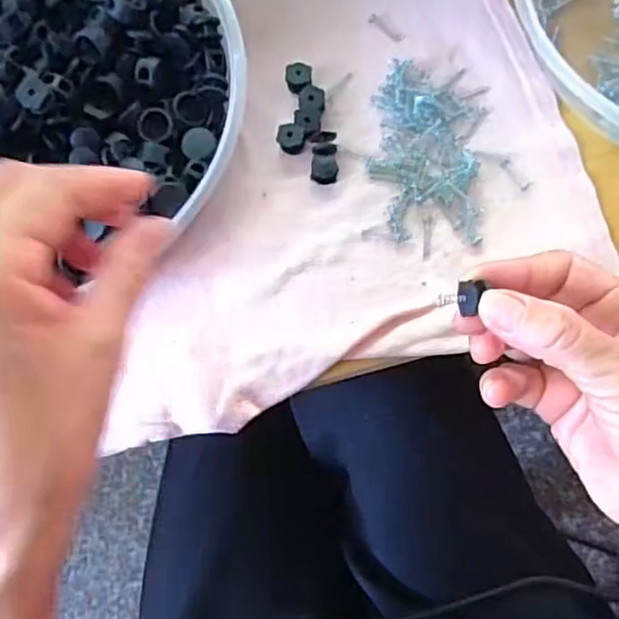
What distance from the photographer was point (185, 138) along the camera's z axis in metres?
0.324

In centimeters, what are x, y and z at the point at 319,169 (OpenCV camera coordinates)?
(0.6, -6.8, 33.2)

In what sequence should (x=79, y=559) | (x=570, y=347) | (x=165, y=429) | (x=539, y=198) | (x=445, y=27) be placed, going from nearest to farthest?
(x=570, y=347), (x=165, y=429), (x=539, y=198), (x=445, y=27), (x=79, y=559)

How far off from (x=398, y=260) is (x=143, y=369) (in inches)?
5.26

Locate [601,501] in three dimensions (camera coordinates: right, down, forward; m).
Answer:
(0.122, 0.080, 0.244)

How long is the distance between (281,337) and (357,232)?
0.217 feet

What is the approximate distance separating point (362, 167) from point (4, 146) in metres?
0.166

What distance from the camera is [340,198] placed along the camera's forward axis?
331mm

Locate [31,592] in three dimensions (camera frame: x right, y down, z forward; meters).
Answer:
(-0.092, 0.095, 0.203)

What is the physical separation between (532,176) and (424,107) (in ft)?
0.217

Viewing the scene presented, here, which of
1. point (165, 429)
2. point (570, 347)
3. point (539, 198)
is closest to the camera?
point (570, 347)

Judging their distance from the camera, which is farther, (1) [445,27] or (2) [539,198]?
(1) [445,27]

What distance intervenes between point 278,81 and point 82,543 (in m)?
0.658

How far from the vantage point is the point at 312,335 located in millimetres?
306

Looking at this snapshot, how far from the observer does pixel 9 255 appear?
20.1 centimetres

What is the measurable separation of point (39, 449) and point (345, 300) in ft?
0.522

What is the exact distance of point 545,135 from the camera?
0.334 metres

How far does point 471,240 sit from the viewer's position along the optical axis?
0.317 m

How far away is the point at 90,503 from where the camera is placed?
801 millimetres

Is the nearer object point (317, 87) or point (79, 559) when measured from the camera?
point (317, 87)

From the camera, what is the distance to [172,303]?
313 millimetres

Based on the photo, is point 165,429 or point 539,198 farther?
point 539,198

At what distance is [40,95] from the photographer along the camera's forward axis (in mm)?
303
